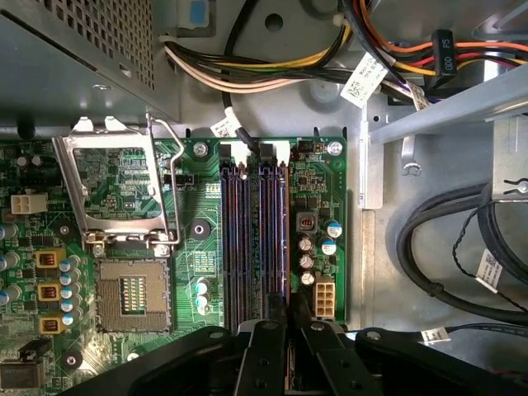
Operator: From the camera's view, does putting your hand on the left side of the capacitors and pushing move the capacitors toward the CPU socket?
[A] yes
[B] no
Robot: [B] no
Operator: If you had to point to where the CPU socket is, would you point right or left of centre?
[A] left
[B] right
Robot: [A] left
